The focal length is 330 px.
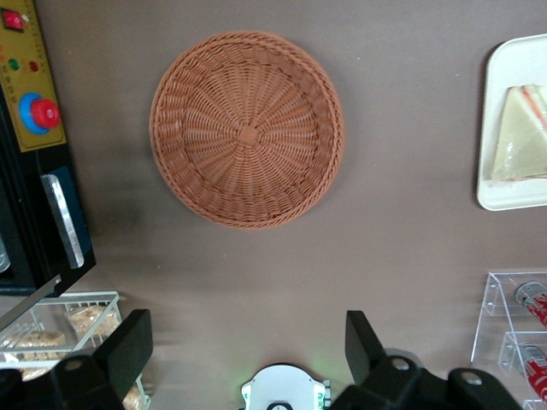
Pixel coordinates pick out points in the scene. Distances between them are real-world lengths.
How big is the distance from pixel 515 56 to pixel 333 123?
286 mm

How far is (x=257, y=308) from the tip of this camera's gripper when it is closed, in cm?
53.7

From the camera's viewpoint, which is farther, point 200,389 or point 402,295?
point 200,389

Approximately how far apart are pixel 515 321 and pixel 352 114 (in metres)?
0.53

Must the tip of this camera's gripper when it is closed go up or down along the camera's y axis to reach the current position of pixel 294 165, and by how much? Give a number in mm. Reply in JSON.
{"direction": "up", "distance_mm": 125}

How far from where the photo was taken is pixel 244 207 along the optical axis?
567 millimetres

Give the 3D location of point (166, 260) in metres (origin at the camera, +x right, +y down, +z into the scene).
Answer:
(-0.214, 0.101, 0.648)

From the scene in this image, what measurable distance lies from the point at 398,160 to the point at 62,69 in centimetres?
56.2

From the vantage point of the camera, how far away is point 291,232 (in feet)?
2.00

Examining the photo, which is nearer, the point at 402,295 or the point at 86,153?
the point at 86,153

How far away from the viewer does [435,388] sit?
0.10 metres

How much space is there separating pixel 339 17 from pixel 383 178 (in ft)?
0.85

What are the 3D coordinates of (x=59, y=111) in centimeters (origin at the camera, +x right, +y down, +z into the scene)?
(-36.2, -16.4, 55.1)

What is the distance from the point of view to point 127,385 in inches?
4.96

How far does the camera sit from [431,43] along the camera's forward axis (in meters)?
0.48

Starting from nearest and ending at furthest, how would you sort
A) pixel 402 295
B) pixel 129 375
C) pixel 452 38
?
pixel 129 375 → pixel 452 38 → pixel 402 295

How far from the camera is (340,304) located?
663 millimetres

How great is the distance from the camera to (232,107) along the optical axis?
1.693 feet

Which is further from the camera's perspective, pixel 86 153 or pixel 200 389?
pixel 200 389

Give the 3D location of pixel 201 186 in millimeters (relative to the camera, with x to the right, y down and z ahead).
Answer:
(-126, -39, 561)

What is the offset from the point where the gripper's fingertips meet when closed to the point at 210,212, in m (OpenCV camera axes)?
(-0.096, -0.048, 0.386)

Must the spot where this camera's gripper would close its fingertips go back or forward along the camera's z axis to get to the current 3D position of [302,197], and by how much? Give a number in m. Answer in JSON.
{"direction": "forward", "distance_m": 0.369}

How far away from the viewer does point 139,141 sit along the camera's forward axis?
0.56m

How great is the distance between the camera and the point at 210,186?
56.9cm

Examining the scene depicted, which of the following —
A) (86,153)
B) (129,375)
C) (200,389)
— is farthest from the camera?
(200,389)

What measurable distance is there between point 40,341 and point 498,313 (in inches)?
34.24

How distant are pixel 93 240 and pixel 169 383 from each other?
15.17 inches
